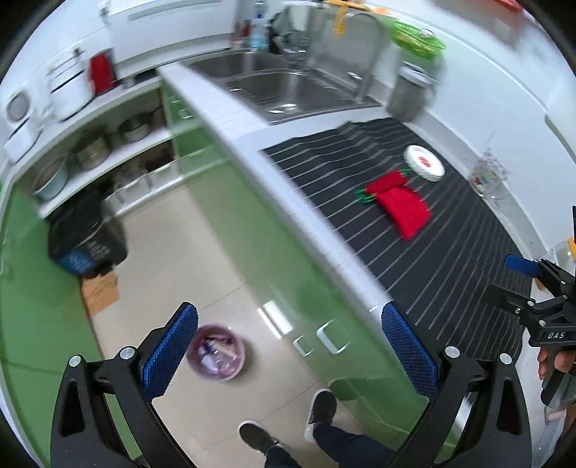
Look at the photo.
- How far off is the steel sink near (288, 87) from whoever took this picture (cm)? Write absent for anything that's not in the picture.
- 63.4 cm.
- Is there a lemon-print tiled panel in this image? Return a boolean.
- False
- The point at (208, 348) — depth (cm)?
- 80.1 cm.
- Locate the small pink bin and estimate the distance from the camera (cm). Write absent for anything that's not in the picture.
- (217, 356), 79.5 cm
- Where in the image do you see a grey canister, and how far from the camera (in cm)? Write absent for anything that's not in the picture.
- (412, 93), 41.8 cm
